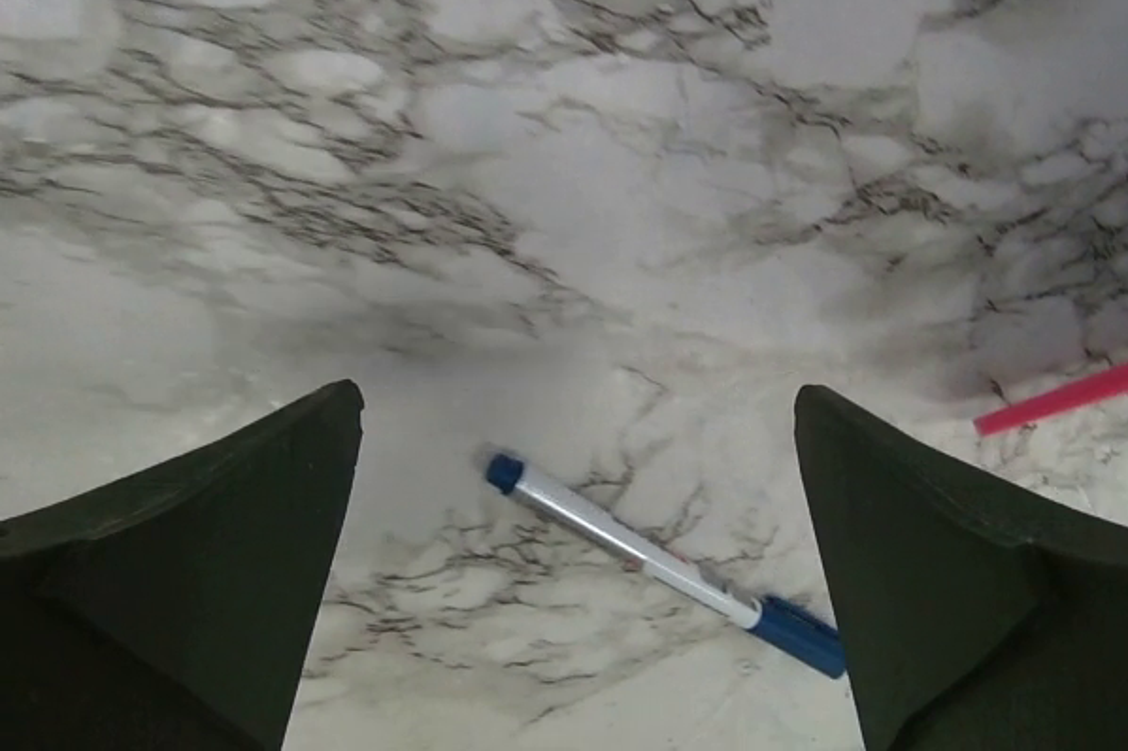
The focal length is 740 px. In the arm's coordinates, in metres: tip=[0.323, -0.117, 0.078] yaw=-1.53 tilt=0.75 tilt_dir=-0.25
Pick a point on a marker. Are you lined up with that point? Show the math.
Marker: at (774, 619)
Going straight down, the gripper lands at: (530, 342)
Offset right in the image ~ 0.078 m
Offset up in the image ~ -0.096 m
Image right, in the arm's axes = (cos(yaw), sin(yaw)) = (cos(-1.53), sin(-1.53)) = (0.041, -0.999)
Image up, in the arm's axes = (-sin(yaw), cos(yaw)) = (0.999, 0.041)
Move = offset right * image right + offset up * image up = 0.078 * (0.041, -0.999) + (-0.096) * (0.999, 0.041) = (-0.093, -0.082) m
Goal = tip + move = (0.323, -0.117) + (-0.093, -0.082) = (0.230, -0.199) m
Length of the move = sqrt((-0.093)**2 + (-0.082)**2) = 0.124 m
Lined up (within 0.02 m)? 0.124 >= 0.02, so no
